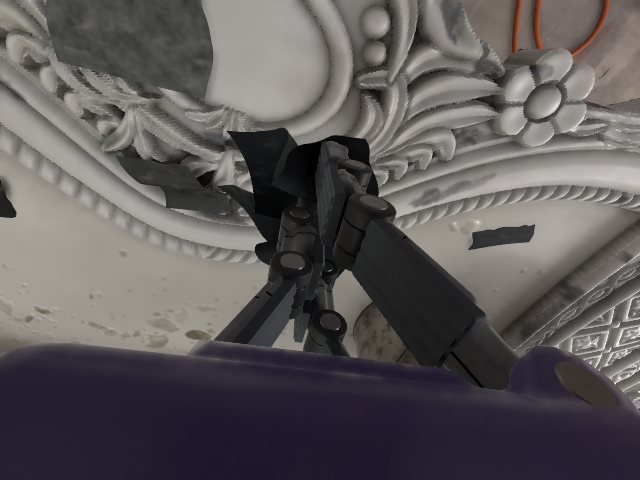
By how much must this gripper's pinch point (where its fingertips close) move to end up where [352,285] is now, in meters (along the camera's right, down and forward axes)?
(0.049, 0.076, 0.245)

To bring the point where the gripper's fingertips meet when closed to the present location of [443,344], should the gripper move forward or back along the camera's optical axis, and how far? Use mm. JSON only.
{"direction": "back", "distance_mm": 90}

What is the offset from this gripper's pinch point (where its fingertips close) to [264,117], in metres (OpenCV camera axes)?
(-0.047, -0.101, 0.104)

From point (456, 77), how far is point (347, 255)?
0.229 m

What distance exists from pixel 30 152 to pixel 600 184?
1.927ft

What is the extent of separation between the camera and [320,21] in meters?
0.214

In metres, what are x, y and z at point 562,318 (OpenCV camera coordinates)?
(0.359, 0.116, 0.408)

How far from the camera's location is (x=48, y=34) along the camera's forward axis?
21.3 centimetres

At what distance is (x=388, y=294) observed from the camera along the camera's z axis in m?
0.070

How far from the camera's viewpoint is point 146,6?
0.661ft

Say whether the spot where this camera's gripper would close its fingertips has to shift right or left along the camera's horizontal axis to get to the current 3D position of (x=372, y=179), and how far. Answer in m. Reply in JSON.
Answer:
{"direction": "right", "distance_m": 0.031}

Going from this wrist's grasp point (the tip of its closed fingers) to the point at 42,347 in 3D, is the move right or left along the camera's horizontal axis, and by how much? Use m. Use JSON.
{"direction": "left", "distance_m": 0.026}

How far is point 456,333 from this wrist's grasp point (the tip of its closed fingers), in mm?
102

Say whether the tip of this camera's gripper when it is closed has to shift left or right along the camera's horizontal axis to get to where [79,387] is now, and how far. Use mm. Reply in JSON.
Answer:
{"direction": "left", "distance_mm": 19}

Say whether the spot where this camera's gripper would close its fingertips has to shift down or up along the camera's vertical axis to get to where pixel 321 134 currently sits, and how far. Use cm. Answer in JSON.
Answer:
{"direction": "up", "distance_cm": 9.0}

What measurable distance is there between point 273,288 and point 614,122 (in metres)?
0.363

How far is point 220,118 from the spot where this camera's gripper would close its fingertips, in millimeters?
163

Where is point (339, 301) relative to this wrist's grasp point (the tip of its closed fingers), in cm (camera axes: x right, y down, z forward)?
(3.2, 10.2, 26.2)

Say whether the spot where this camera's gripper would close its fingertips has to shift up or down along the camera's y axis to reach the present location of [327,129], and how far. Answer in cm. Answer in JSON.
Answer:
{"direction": "up", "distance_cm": 9.4}

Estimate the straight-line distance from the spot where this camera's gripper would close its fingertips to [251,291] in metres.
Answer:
0.277
